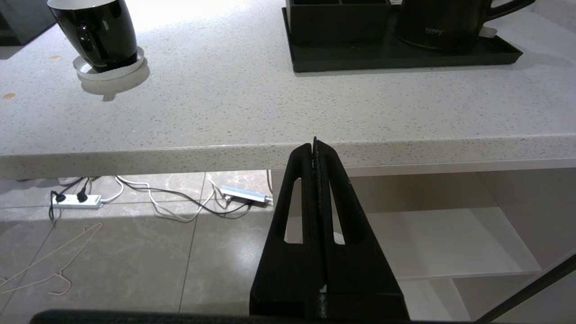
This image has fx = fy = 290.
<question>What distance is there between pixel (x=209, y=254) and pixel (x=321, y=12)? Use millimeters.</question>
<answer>1057 millimeters.</answer>
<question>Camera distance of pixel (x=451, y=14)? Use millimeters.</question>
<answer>433 millimeters.</answer>
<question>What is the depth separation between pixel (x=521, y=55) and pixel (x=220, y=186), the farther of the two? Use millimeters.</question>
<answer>1021 millimeters.</answer>
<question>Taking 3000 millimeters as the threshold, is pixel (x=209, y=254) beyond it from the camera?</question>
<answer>No.</answer>
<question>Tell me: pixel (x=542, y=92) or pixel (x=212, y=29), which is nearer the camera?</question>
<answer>Pixel (x=542, y=92).</answer>
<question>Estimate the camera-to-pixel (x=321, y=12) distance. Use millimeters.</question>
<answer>450 millimeters.</answer>
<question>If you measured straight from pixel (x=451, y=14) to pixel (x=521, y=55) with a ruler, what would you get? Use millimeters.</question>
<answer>121 millimeters.</answer>
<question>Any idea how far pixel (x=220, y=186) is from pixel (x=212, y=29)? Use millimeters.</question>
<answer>1017 millimeters.</answer>
